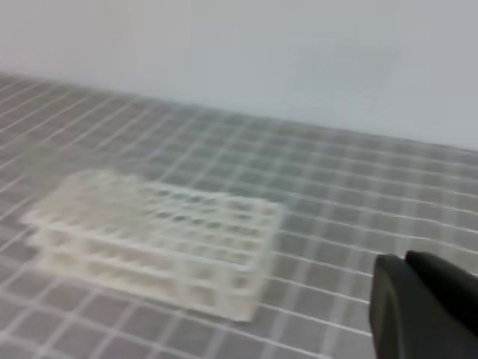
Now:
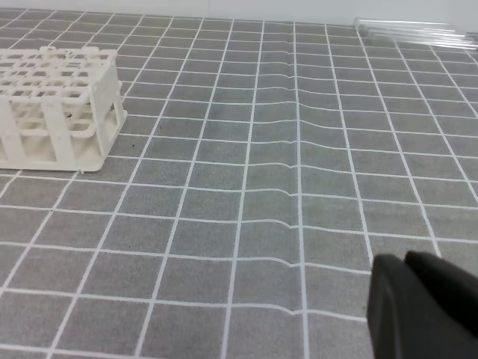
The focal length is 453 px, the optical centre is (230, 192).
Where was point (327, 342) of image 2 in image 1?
out of view
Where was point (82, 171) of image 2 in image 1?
[234, 321]
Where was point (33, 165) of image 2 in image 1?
[195, 305]
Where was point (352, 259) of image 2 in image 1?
out of view
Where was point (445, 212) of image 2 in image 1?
out of view
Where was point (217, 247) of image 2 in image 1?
out of view
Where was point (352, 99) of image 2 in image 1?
out of view
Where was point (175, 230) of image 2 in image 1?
out of view
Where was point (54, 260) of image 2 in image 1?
out of view
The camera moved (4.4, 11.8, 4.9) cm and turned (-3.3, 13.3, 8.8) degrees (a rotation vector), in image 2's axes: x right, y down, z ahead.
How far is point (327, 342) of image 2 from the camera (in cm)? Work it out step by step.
Same point in image 1: out of view, so can't triangulate
Depth ≈ 25.6 cm
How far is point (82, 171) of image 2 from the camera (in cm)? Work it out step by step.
Same point in image 1: (234, 321)
Lens distortion: small
Without the rotation = (234, 321) rotated by (3.3, -13.3, -8.8) degrees = (146, 301)
Parallax in y = 301 - 171 = 130 px
Pixels from centre = 301 - 192 = 109 px
Depth = (focal length * move down - pixels from centre * move ahead) / parallax = (453 * 11.8 - 109 * 4.9) / 130 = (5345.4 - 534.1) / 130 = 4811.3 / 130 = 37.0 cm
